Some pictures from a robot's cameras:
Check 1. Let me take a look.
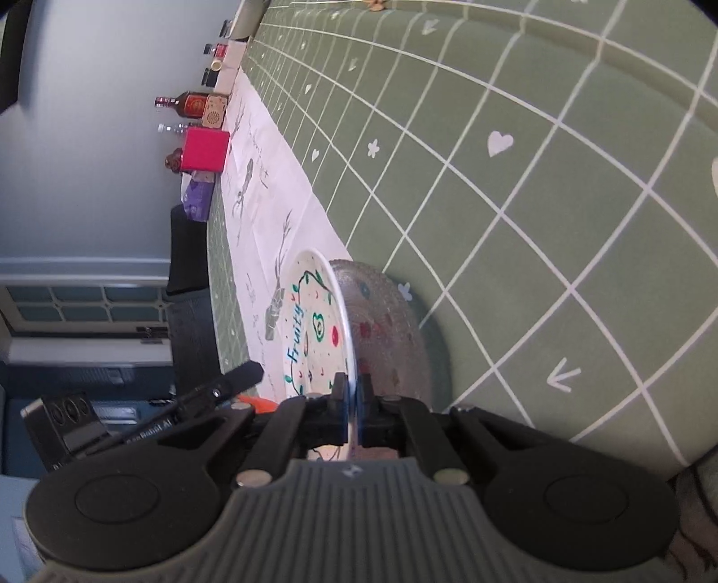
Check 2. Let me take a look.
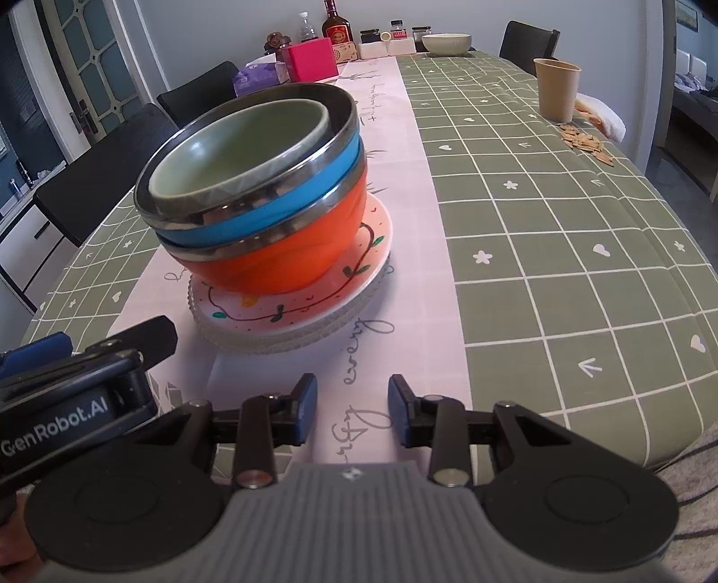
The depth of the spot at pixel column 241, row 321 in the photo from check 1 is 539 mm.
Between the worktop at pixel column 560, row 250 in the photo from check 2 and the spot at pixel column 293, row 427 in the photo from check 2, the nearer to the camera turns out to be the spot at pixel column 293, row 427 in the photo from check 2.
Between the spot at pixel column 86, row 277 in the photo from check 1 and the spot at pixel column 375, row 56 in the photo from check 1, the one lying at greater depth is the spot at pixel column 86, row 277 in the photo from check 1.
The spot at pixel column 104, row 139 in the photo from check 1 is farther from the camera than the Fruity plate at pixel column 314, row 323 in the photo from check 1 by 667 mm.
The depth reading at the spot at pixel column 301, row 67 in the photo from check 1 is 354 mm.
